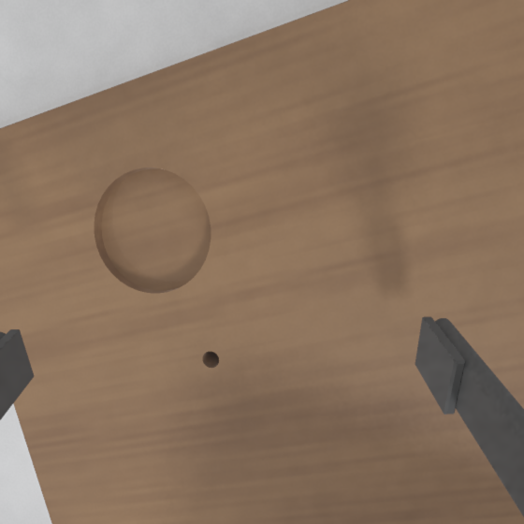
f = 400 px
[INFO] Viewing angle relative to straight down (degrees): 13°
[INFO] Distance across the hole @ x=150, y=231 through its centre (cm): 4.1 cm
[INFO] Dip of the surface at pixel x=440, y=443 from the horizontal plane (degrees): 0°
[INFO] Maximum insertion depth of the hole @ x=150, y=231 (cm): 0.4 cm
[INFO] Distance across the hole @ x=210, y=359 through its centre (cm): 0.6 cm
